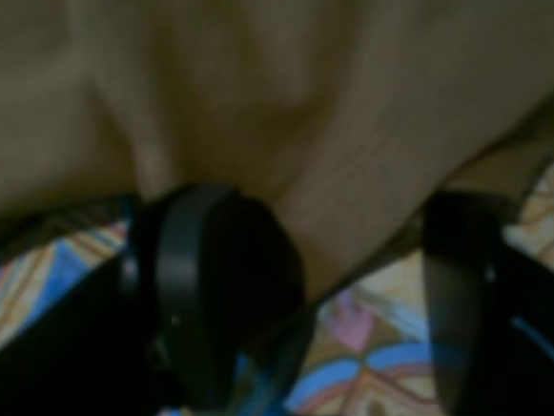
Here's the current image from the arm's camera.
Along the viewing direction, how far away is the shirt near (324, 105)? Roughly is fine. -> That's 4 inches.
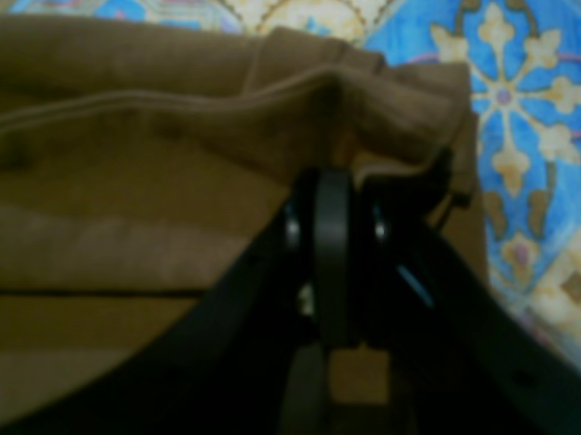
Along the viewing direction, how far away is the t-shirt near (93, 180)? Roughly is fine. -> That's 5 inches.
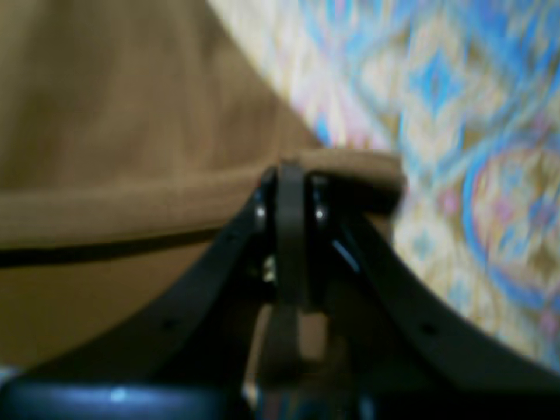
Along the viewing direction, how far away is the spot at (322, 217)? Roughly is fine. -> That's 4 inches.
